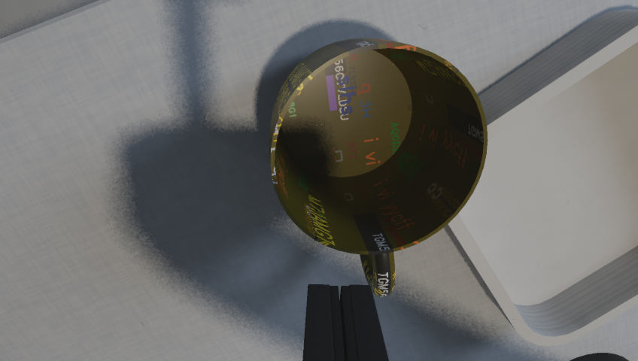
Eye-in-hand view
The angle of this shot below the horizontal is 66°.
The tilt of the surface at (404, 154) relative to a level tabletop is 79°.
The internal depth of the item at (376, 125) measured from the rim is 0.067 metres.
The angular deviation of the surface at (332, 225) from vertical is 2°.
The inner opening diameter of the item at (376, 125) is 0.079 metres.
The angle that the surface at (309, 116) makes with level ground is 0°.
